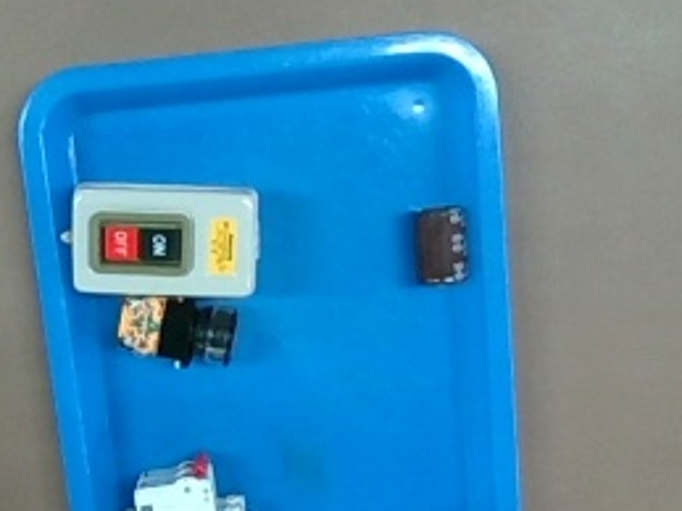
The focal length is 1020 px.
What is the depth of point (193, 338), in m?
0.576
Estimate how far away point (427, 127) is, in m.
0.581
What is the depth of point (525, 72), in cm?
57.7
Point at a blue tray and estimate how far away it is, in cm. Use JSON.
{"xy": [359, 414], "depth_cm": 61.7}
